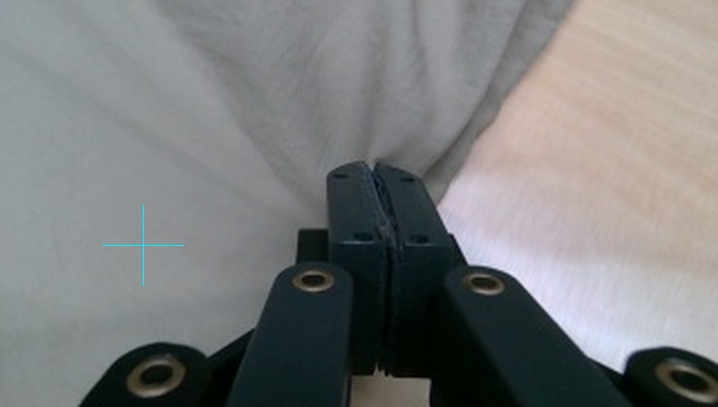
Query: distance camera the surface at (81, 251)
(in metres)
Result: 0.090
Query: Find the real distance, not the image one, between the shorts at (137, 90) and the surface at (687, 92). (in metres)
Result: 0.144
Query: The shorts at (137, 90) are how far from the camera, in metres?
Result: 0.108
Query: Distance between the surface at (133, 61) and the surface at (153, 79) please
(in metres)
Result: 0.008
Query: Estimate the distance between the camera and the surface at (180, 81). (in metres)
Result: 0.110
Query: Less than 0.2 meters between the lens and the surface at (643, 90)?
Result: Yes
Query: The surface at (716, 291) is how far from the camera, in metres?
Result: 0.115
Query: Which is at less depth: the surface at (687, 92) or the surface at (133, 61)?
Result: surface at (133, 61)
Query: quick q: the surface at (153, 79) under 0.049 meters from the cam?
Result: No
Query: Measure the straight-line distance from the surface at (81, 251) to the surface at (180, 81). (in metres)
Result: 0.044
